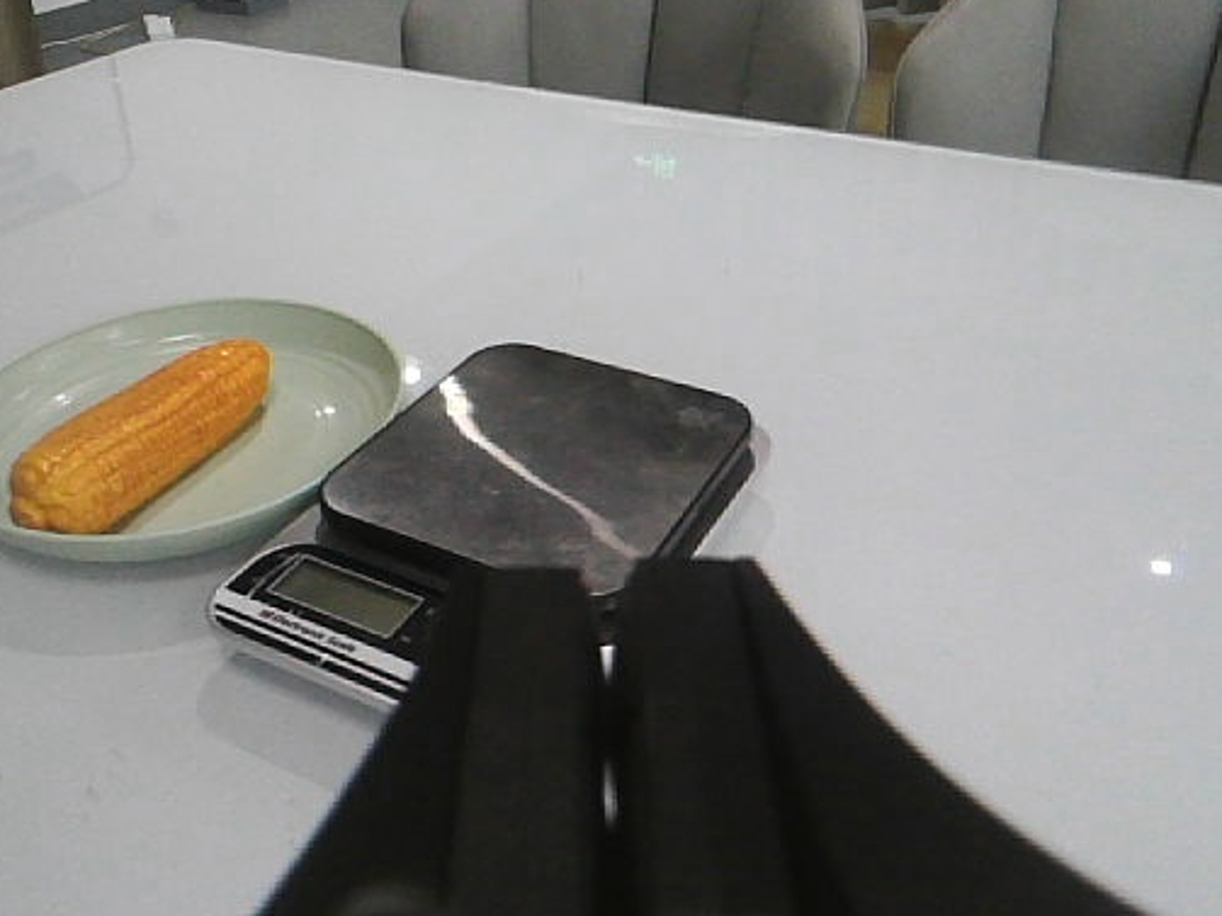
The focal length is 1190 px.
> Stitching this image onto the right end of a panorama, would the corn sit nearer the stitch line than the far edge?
Yes.
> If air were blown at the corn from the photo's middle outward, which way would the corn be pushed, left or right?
Left.
